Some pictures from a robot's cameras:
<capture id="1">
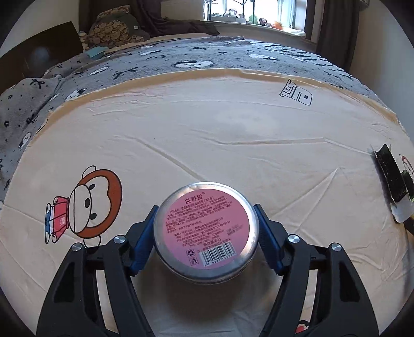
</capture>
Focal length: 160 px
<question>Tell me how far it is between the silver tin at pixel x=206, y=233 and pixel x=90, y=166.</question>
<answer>~15.6cm</answer>
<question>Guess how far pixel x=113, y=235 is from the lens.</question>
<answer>~10.5cm</answer>
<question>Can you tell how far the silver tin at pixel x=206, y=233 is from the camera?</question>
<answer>~8.4cm</answer>
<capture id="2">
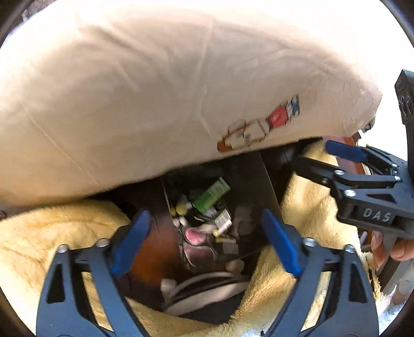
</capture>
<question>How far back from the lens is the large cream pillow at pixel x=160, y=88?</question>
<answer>~10.8cm</answer>
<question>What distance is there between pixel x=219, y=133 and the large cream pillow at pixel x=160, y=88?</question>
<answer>~10.4cm</answer>
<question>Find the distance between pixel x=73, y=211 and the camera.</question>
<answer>~21.2cm</answer>
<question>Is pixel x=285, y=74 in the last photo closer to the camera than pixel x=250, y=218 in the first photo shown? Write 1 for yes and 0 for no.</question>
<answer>0</answer>
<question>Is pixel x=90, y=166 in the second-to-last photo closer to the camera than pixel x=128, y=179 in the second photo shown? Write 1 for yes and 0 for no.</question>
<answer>1</answer>
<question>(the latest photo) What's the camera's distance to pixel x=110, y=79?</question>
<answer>~8.0cm</answer>
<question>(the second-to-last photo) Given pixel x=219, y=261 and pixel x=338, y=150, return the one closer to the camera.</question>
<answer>pixel x=219, y=261</answer>
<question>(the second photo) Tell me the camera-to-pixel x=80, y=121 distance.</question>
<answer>~9.5cm</answer>
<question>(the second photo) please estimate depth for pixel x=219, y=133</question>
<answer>~19.8cm</answer>
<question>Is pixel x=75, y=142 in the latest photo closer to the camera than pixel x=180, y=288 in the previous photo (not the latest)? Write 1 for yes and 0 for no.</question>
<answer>0</answer>
